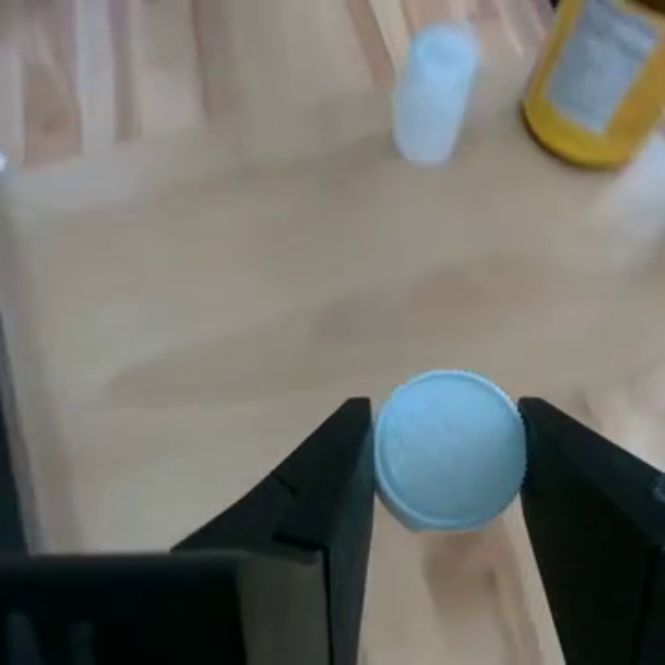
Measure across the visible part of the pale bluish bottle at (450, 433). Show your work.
True span ≈ 2.7 cm
Edges: (450, 370), (450, 531)
Apparent span = 531 - 370 = 161 px
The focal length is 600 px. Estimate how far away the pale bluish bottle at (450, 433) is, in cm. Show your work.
Depth = focal length * true span / apparent span = 600 * 2.7 / 161 = 10.1 cm
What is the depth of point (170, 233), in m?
0.276
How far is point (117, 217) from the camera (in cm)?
27.5
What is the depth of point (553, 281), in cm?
29.3
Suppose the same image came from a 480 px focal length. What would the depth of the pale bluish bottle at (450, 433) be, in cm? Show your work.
Depth = focal length * true span / apparent span = 480 * 2.7 / 161 = 8.0 cm
